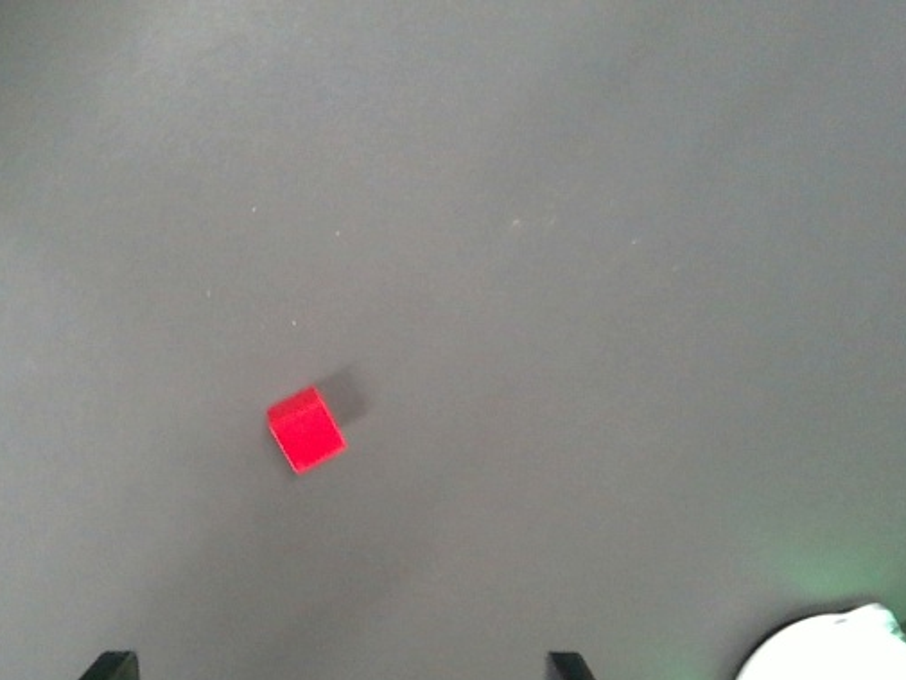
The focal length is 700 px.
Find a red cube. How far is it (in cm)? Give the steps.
Pixel: (304, 426)
Endpoints: (288, 399), (322, 460)
Span in the image = sqrt((322 - 288)^2 + (460 - 399)^2) = 70 px
True span ≈ 4.4 cm
Depth = focal length * true span / span in the image = 700 * 4.4 / 70 = 44.0 cm
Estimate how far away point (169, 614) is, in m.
0.484
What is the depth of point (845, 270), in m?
0.508
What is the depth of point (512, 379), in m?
0.481
